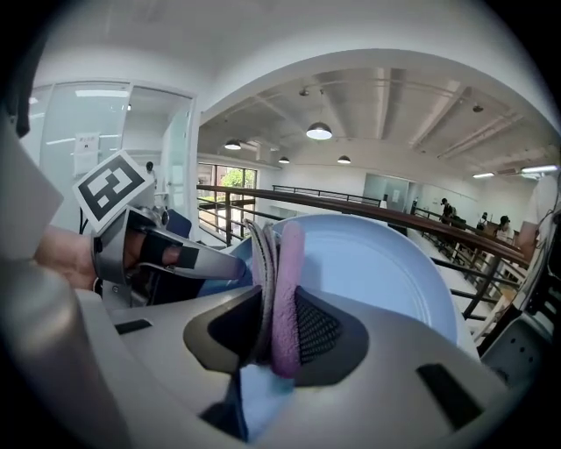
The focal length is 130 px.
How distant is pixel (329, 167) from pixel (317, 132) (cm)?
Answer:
372.5 cm
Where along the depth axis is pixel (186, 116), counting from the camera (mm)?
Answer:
1313 mm
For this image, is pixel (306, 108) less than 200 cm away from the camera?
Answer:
nope
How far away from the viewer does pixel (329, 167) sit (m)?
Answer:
5.460 m
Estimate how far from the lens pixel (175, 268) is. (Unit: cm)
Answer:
9.8 cm
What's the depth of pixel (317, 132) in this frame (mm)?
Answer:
2144 mm
